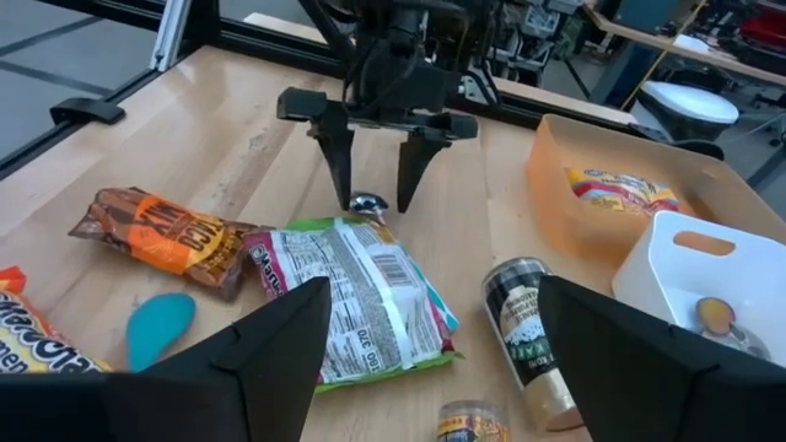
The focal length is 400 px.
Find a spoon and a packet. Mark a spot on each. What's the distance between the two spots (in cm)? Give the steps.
Spoon: pixel (160, 321), depth ≈ 25.1 cm
Packet: pixel (187, 241), depth ≈ 28.8 cm
Difference in the image plane ≈ 4.9 cm
Depth difference = 28.8 - 25.1 = 3.7 cm
Distance = √(difference in the image plane² + depth difference²) = √(4.9² + 3.7²) = 6.1 cm
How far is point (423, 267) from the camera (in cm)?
35.1
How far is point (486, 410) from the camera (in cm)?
22.3
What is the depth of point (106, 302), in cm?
26.3
